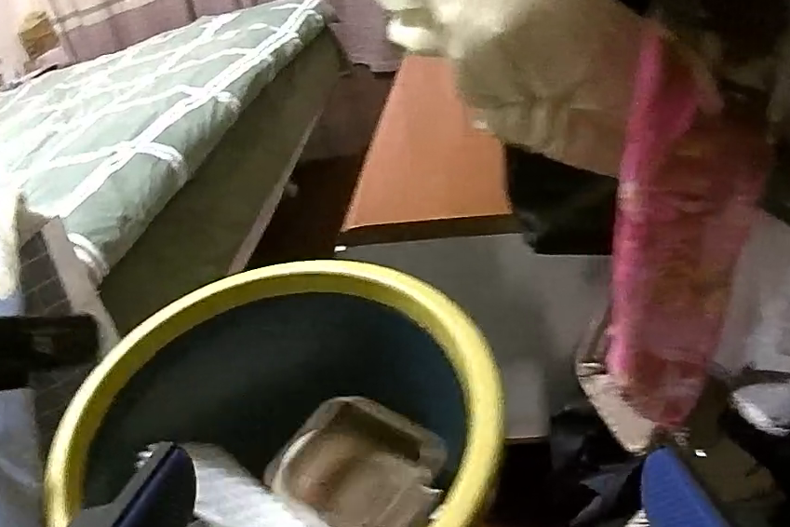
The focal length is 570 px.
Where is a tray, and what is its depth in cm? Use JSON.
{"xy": [357, 466], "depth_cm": 29.5}
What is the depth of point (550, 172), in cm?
37.0
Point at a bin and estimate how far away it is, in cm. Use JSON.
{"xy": [471, 372], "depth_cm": 25.9}
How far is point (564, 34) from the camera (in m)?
0.185
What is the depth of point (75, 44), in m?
2.741
